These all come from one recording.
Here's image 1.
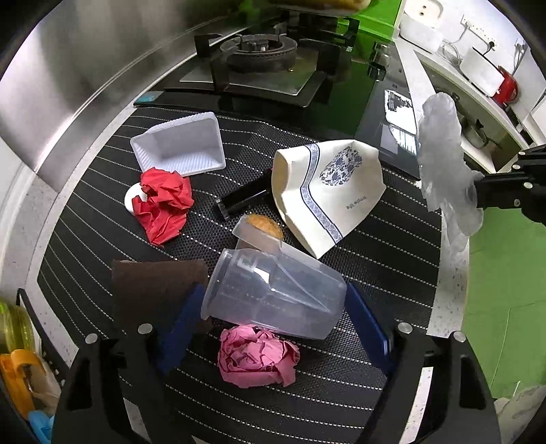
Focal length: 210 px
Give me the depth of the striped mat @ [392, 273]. ~156 millimeters
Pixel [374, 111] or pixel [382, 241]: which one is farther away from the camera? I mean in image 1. pixel [374, 111]
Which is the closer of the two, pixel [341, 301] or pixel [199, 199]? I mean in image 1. pixel [341, 301]
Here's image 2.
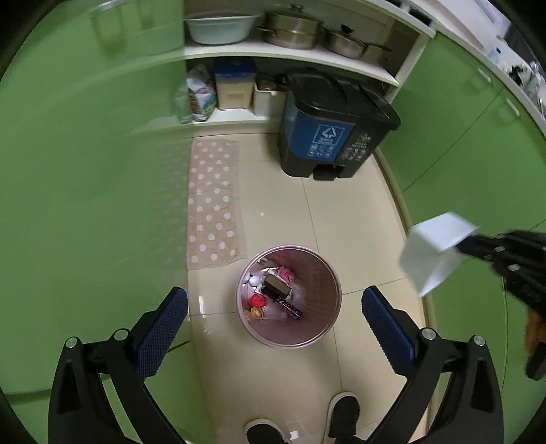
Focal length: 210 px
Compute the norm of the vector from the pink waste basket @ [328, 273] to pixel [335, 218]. ~444 millimeters
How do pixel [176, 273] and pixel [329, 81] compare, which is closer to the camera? pixel [176, 273]
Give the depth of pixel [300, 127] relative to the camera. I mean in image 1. ~205 millimeters
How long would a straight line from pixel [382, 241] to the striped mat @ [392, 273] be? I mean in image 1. ~30 millimeters
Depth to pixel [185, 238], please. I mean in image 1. ~160 millimeters
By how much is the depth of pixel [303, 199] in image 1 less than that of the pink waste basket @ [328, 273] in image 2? 259 millimeters
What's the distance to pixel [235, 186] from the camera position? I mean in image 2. ~810 millimeters
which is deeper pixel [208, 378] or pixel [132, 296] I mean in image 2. pixel [208, 378]
